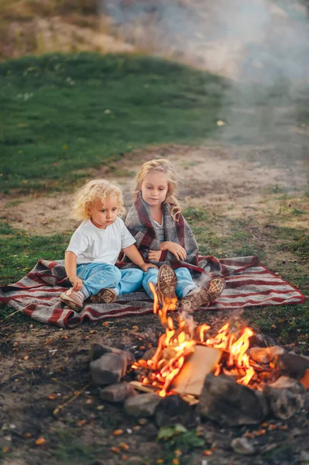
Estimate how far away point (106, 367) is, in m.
3.54
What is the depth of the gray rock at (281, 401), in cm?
323.0
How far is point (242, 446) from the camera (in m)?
3.02
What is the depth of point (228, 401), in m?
3.22
